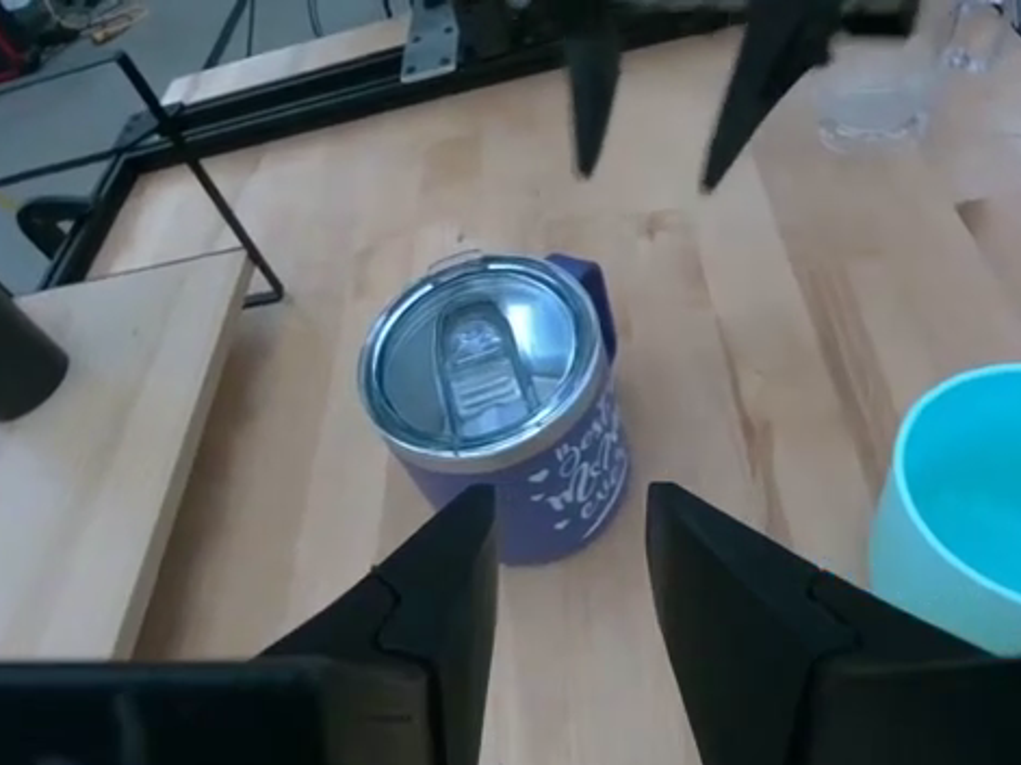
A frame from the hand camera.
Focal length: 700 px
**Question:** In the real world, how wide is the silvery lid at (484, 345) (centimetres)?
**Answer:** about 9.7 centimetres

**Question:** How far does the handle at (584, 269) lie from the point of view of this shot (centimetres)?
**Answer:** about 31.7 centimetres

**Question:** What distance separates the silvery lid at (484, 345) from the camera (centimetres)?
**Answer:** about 28.1 centimetres

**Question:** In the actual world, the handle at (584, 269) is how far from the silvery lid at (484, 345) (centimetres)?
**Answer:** about 6.7 centimetres

